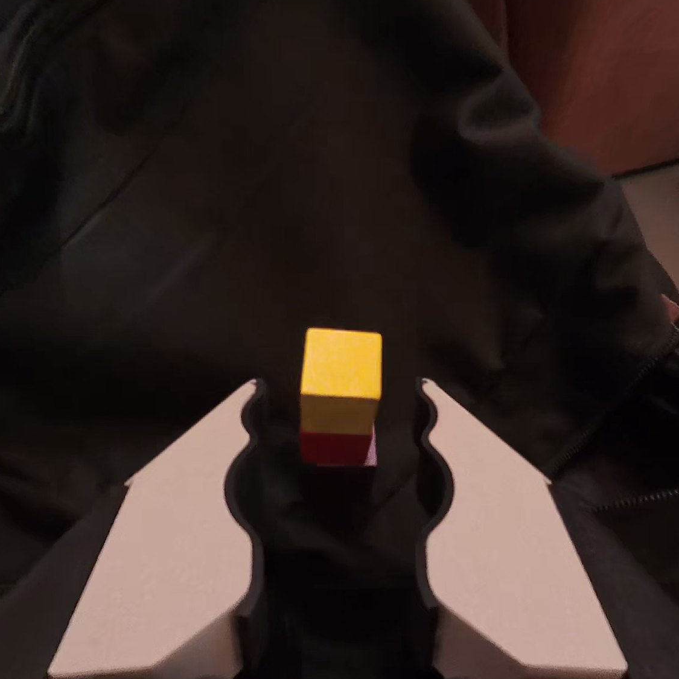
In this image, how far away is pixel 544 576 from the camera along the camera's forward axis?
0.069 metres

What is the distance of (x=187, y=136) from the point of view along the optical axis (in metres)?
0.201

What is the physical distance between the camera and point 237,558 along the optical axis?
72 millimetres

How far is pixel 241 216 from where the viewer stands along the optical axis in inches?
8.21

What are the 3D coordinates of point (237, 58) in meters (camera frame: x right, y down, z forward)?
(-0.037, -0.098, 0.199)

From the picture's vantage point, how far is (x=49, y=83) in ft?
0.573

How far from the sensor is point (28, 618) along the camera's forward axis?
6.2 centimetres

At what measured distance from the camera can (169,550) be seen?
0.074 meters

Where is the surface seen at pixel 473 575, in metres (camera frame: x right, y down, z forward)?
(0.021, 0.037, 0.069)

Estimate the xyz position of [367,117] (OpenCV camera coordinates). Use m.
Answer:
(0.011, -0.084, 0.213)

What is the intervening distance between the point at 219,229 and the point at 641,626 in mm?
189

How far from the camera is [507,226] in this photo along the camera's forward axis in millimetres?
206

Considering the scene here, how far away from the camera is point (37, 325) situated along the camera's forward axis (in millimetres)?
160
